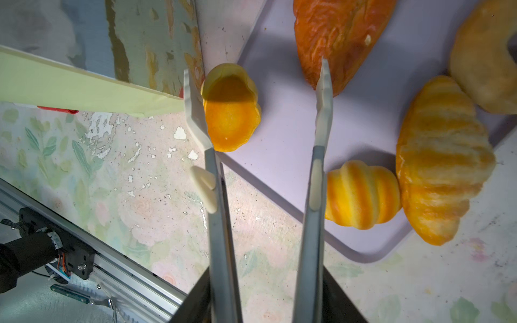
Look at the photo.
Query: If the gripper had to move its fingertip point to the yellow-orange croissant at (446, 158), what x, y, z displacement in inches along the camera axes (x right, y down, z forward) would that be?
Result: (5.8, -2.3, 2.0)
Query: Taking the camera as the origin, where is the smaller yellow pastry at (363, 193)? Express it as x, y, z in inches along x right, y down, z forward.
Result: (3.8, 0.8, 6.8)
